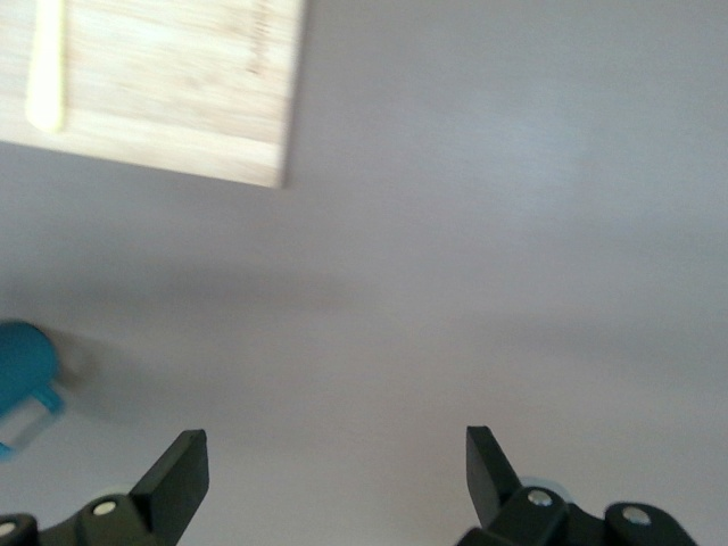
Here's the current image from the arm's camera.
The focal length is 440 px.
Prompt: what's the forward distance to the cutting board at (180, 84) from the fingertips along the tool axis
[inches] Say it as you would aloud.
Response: eight inches

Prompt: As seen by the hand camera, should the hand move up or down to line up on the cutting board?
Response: up

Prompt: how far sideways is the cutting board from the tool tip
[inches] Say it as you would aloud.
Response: five inches left

